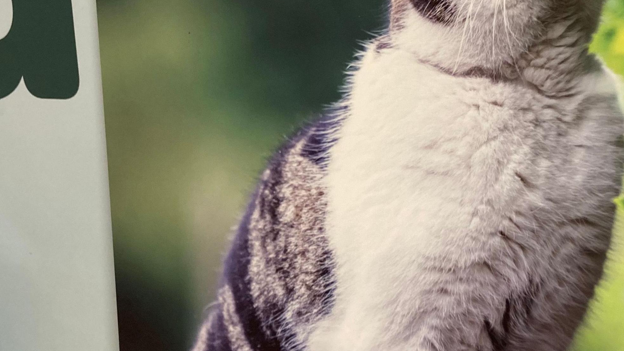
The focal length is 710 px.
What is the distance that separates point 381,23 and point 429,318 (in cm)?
32

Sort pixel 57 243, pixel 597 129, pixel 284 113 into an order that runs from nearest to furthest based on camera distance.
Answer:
pixel 597 129, pixel 284 113, pixel 57 243

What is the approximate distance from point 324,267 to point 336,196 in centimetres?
8

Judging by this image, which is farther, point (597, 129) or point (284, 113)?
point (284, 113)

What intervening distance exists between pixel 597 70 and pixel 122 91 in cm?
55

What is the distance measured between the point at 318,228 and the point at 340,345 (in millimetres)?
132

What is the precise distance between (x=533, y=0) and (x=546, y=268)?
27 cm

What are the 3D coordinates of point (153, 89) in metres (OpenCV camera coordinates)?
(-0.19, -0.10, 0.86)

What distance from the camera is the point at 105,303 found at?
38.3 inches

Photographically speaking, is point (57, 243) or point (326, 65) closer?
point (326, 65)

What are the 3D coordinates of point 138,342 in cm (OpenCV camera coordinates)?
(-22, 21, 94)

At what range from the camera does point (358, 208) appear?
76 cm

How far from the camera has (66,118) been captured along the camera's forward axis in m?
0.94

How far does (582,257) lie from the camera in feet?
2.31

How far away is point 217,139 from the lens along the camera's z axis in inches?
33.1

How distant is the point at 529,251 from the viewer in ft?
2.33

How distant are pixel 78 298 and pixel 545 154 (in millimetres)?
647

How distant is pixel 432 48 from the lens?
0.71 m

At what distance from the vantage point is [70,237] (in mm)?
973

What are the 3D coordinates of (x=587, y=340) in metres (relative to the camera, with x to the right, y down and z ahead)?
(0.29, 0.17, 0.72)

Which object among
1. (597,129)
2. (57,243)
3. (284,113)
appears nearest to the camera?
(597,129)

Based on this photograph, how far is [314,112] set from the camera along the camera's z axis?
0.79 meters

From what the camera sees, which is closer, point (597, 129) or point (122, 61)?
point (597, 129)
